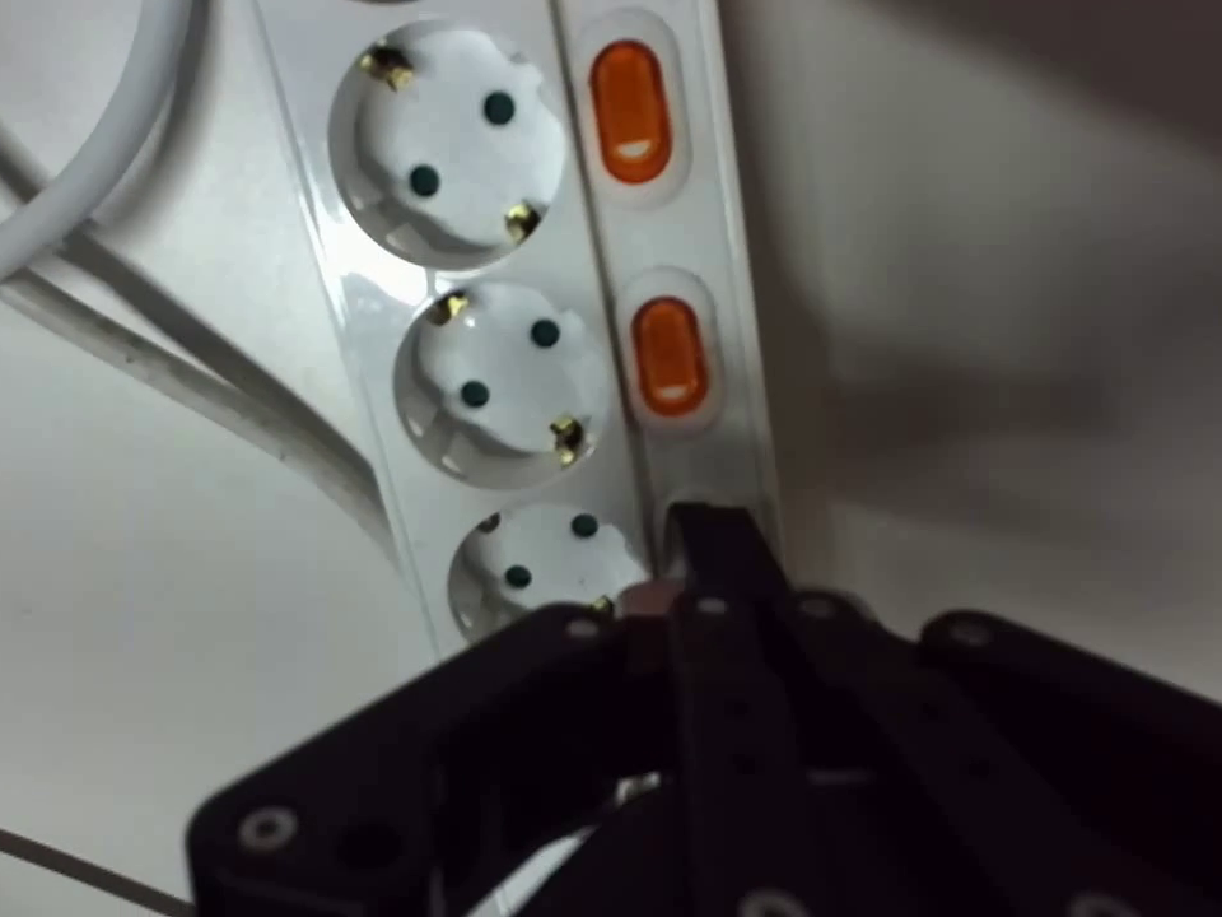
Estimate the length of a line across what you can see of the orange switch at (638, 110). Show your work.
Real size ≈ 1.1 cm
Opposite edges: (595, 117), (667, 106)
Size in pixels = √((667 − 595)² + (117 − 106)²) = 73 px
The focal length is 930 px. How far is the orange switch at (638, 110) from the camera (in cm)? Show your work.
Depth = focal length × real size / size in pixels = 930 × 1.1 / 73 = 14.0 cm
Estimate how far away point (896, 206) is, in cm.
19.0
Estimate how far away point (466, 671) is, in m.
0.110
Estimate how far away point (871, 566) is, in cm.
22.1
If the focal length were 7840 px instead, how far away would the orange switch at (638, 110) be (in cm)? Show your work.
Depth = focal length × real size / size in pixels = 7840 × 1.1 / 73 = 118.1 cm
